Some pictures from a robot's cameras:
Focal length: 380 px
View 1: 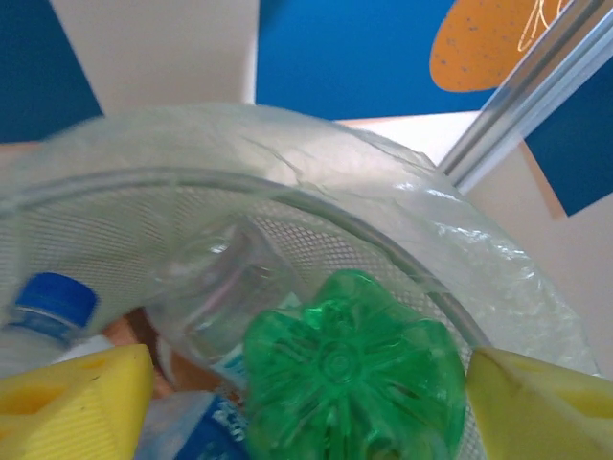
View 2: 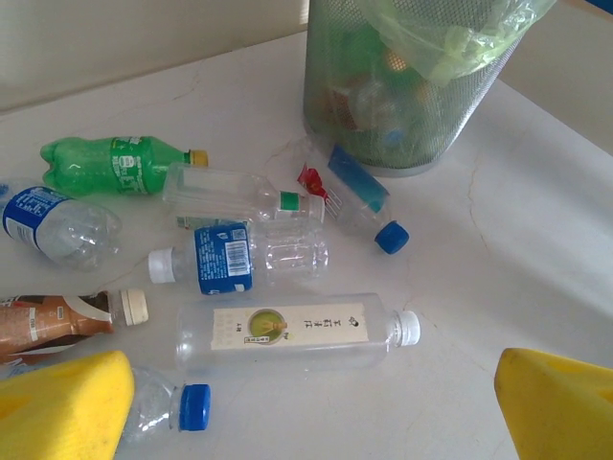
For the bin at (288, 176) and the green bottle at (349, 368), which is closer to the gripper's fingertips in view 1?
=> the green bottle
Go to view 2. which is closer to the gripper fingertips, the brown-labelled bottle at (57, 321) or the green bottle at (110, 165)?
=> the brown-labelled bottle
